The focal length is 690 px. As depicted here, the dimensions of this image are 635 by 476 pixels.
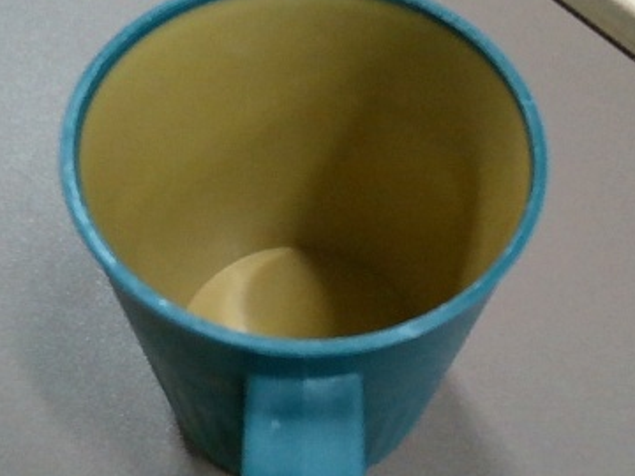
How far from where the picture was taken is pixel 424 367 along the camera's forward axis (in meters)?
0.115

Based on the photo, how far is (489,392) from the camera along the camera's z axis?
195 millimetres

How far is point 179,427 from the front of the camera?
18.5 cm

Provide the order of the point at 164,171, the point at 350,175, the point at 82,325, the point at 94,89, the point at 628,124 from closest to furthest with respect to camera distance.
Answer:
the point at 94,89 < the point at 164,171 < the point at 350,175 < the point at 82,325 < the point at 628,124

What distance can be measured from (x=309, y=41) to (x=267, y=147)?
0.106ft

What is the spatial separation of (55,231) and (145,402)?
0.218ft

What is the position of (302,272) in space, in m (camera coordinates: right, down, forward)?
(-0.004, 0.010, 0.203)

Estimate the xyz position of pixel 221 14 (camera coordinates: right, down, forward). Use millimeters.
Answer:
(-19, -44, 140)

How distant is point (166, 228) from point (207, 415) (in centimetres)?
5.2

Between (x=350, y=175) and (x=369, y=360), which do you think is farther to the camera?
(x=350, y=175)

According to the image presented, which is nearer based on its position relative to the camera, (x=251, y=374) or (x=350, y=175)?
(x=251, y=374)

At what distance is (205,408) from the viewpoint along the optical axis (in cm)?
12.8

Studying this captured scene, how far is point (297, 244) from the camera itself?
0.205 meters

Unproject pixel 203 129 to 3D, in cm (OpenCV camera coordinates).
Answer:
(-2.6, -2.4, 15.8)

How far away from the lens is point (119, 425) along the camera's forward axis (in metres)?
0.185

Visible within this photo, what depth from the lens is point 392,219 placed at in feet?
0.594

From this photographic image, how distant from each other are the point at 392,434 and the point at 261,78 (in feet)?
0.279

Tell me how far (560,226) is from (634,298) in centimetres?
3.4

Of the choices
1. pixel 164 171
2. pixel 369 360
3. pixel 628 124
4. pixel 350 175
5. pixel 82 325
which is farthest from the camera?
pixel 628 124

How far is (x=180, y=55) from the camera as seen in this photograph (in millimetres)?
141

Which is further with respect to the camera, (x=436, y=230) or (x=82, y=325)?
(x=82, y=325)

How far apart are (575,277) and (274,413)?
0.150 m

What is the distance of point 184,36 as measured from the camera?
5.47 inches
